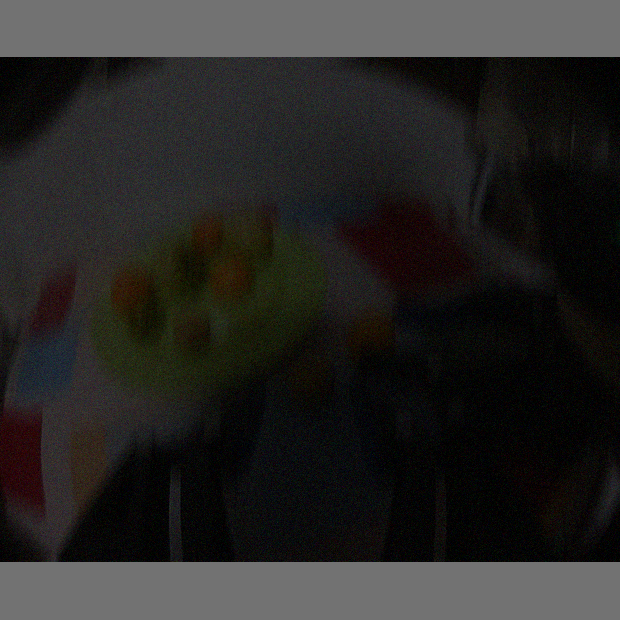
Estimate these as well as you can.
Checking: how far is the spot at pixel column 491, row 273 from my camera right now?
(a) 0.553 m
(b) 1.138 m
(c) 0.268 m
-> c
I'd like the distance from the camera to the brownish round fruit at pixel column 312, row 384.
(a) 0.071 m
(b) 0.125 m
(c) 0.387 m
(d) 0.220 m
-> b
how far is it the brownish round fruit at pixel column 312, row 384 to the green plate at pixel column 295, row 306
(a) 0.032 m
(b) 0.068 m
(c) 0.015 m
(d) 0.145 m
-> b
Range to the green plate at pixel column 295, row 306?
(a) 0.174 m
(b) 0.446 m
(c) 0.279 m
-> a
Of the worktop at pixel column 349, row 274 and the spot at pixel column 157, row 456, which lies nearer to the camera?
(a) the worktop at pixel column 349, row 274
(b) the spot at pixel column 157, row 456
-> b
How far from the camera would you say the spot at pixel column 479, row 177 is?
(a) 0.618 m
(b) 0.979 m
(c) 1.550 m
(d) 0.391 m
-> d
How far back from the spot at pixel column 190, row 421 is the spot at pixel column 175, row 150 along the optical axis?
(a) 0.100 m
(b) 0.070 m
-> b
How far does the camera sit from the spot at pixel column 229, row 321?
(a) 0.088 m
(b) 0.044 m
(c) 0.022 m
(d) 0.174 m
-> d
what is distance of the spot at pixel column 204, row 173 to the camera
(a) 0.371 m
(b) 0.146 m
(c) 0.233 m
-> c
